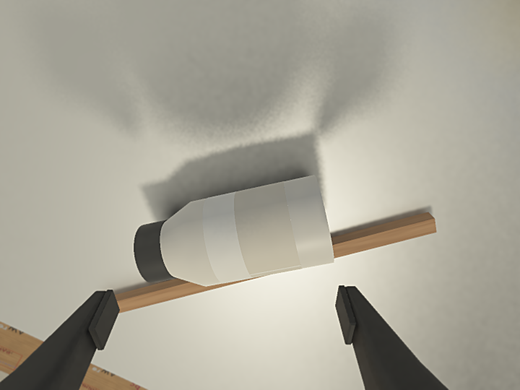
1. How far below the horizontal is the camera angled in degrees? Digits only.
66
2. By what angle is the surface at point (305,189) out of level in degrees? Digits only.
70
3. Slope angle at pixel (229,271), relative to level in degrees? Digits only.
15
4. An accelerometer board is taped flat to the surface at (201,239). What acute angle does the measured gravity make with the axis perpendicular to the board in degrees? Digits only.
33
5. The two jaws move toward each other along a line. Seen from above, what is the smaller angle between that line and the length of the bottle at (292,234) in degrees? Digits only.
13
